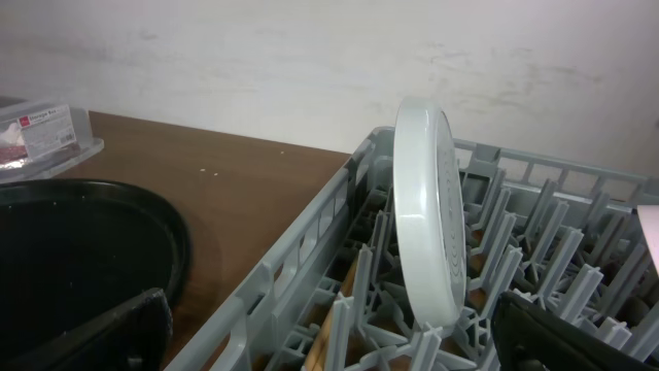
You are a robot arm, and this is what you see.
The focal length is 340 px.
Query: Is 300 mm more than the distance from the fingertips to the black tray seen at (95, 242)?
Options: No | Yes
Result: No
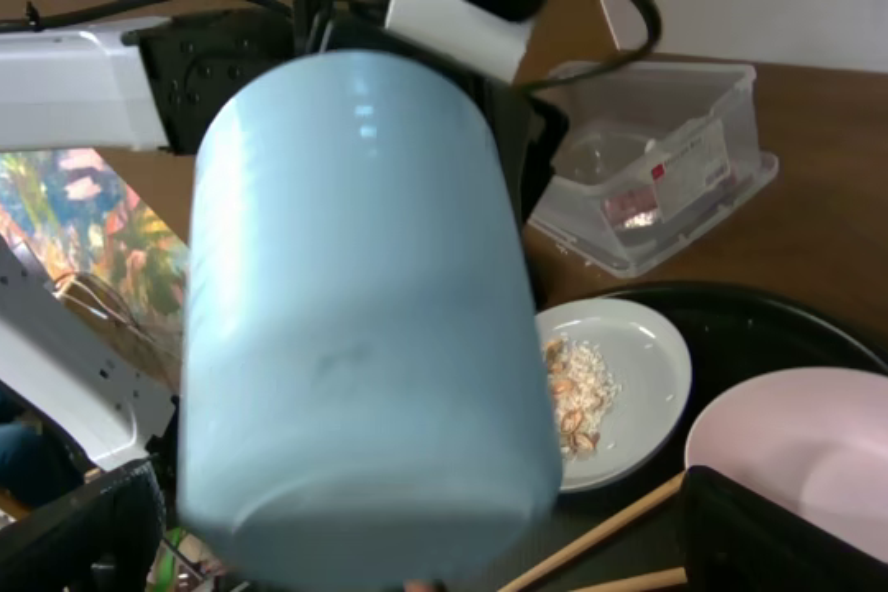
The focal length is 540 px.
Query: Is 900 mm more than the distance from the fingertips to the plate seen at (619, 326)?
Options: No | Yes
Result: Yes
